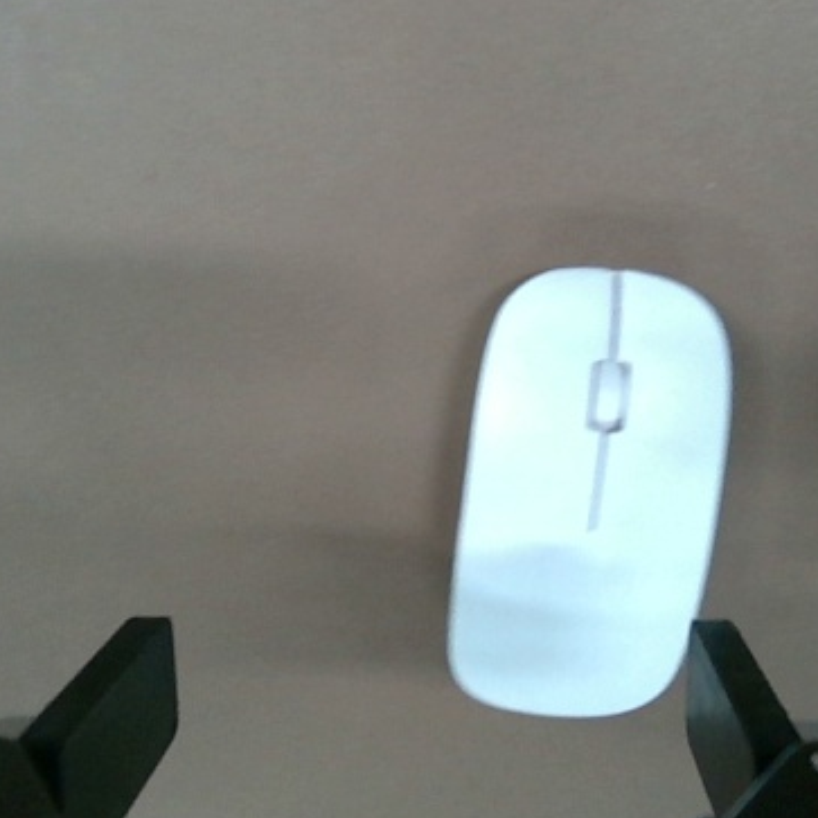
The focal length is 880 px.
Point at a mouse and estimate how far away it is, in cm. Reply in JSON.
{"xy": [602, 390], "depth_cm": 18.9}
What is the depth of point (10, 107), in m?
0.20
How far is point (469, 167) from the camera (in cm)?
20.1
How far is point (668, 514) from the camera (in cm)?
19.1
